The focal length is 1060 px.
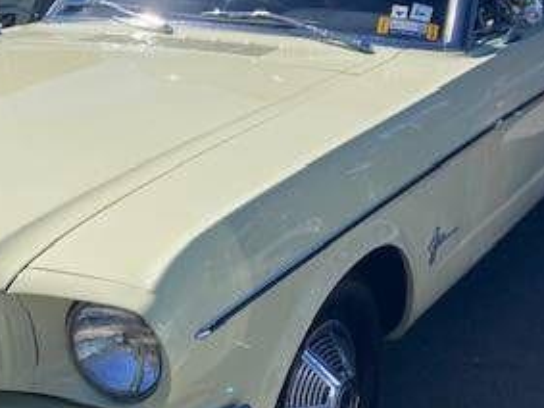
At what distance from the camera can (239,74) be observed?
10.9 feet

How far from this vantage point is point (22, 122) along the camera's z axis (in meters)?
2.89

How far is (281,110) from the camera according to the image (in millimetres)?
2998

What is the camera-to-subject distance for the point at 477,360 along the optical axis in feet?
12.9

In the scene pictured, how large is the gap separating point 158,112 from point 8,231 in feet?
2.73

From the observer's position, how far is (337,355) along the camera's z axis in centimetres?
294

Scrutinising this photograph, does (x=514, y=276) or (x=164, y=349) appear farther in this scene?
(x=514, y=276)

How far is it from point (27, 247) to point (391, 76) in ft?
4.95

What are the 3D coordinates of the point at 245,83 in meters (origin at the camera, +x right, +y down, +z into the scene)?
(-0.08, -0.37, 3.23)

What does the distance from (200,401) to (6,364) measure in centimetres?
42

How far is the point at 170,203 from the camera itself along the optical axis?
7.72ft

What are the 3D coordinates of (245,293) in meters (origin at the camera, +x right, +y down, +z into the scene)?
(-0.06, 0.19, 2.31)

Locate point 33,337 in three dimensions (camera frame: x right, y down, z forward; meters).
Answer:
(-0.50, 0.28, 2.21)

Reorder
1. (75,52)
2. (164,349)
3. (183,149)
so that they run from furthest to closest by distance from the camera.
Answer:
(75,52), (183,149), (164,349)

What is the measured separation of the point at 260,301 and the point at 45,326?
48 cm

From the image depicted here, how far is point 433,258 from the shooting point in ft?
10.8

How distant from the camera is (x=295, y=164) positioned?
2615 mm

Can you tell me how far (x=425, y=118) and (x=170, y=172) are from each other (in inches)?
36.9

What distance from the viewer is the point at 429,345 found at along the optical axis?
4.01 meters

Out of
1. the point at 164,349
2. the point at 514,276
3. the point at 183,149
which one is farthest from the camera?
the point at 514,276

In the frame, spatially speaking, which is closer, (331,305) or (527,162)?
(331,305)

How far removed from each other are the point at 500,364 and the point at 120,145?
186 cm

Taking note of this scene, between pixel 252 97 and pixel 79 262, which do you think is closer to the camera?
pixel 79 262
